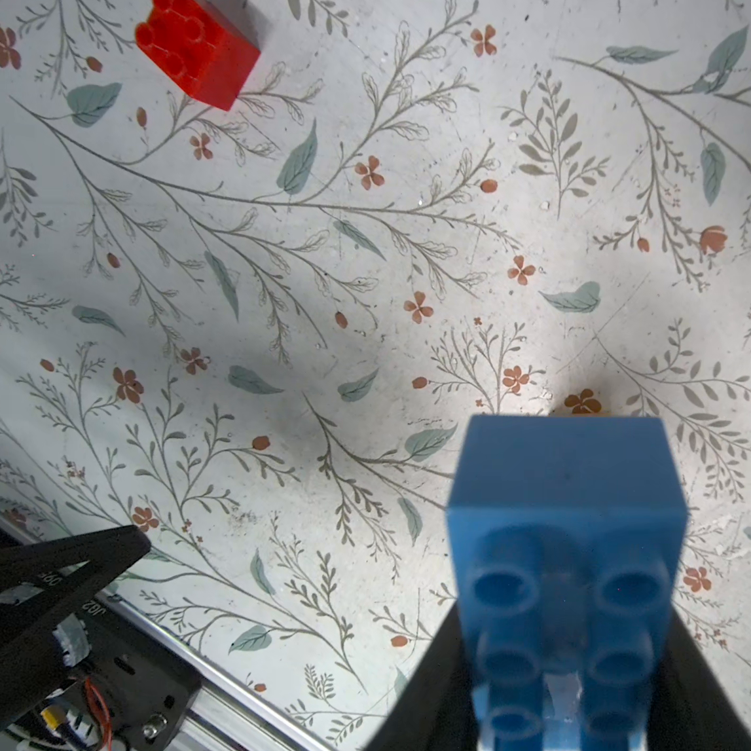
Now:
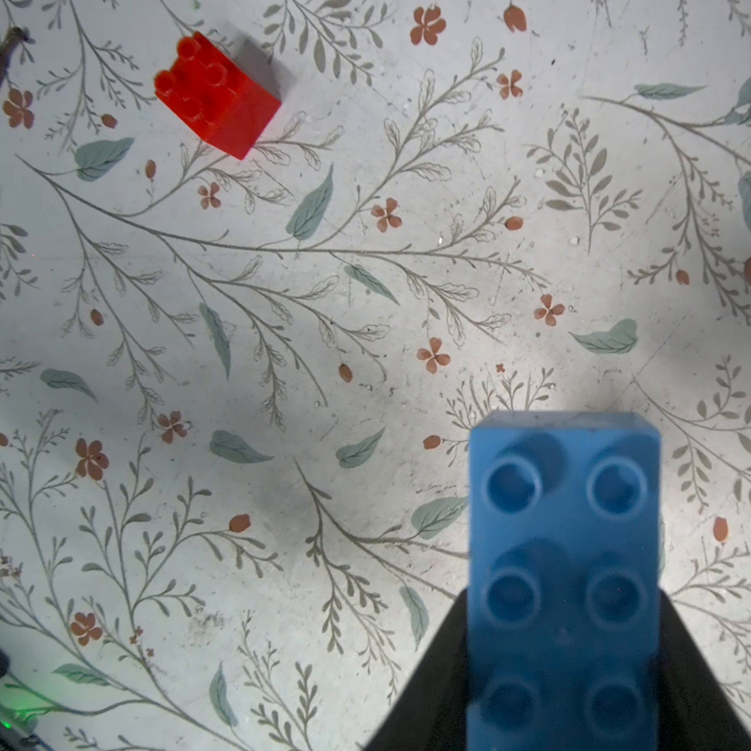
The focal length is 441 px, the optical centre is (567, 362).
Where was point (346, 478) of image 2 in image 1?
[348, 410]
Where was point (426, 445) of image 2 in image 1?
[415, 385]
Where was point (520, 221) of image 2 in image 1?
[495, 184]
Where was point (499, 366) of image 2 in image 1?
[476, 320]
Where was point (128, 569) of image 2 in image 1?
[172, 475]
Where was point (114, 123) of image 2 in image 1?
[99, 67]
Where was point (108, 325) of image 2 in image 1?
[124, 268]
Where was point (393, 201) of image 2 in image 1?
[375, 160]
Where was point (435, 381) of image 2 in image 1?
[421, 330]
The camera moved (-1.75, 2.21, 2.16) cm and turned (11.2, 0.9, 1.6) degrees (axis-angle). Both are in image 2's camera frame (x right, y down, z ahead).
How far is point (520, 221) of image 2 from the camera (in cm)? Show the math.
Same point in image 1: (495, 184)
Lens distortion: small, but non-square pixels can throw off triangulation
Estimated depth ≈ 18.7 cm
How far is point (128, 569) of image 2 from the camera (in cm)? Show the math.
Same point in image 1: (172, 475)
Lens distortion: small, but non-square pixels can throw off triangulation
Estimated depth ≈ 21.0 cm
